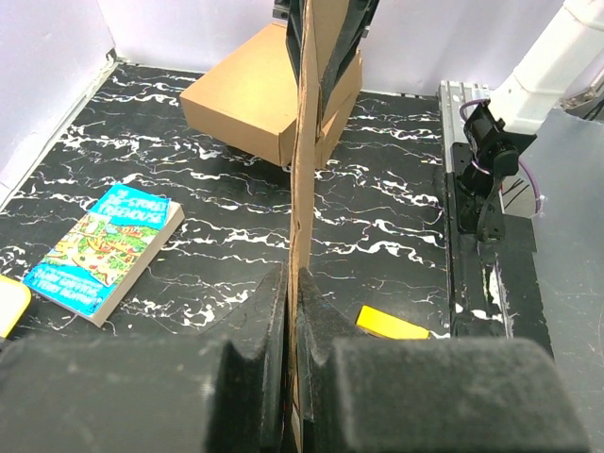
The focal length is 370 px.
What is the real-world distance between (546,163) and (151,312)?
700mm

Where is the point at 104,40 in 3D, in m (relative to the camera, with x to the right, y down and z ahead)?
(-0.430, -0.426, 0.824)

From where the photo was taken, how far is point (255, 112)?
21.10 inches

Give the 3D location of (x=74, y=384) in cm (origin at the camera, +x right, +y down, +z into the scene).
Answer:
(-1.9, 1.3, 3.1)

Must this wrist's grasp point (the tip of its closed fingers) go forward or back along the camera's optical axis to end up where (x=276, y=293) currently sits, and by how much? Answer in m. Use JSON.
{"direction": "back", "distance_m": 0.039}

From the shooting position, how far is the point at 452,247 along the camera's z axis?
55.5 cm

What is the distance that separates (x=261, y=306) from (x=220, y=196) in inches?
20.66

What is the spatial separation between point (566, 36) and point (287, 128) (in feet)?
1.100

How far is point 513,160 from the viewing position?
494 millimetres

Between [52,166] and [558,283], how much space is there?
32.77 inches

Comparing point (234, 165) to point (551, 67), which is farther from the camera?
point (234, 165)

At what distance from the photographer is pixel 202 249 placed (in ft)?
1.800

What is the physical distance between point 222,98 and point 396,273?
36.5 cm

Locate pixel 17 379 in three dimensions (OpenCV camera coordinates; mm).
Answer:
(-24, 13, 31)

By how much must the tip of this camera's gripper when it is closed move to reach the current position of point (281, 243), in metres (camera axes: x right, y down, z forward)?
(-0.018, 0.003, 0.405)

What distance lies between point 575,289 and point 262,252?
17.54 inches

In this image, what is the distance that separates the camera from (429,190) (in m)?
0.616

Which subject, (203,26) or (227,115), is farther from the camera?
(203,26)

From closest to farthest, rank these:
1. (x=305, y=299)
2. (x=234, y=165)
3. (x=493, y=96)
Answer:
(x=305, y=299)
(x=493, y=96)
(x=234, y=165)

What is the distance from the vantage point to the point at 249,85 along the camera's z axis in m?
0.573

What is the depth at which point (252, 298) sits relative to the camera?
0.348 ft

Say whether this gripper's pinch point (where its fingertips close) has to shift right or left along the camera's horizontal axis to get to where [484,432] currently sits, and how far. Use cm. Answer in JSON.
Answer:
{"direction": "right", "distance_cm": 1.7}

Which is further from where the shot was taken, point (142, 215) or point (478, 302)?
point (142, 215)

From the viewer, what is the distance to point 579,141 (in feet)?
2.254

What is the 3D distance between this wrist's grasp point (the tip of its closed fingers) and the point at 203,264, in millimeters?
408

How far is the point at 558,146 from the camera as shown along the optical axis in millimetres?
678

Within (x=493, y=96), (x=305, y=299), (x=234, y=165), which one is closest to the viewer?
(x=305, y=299)
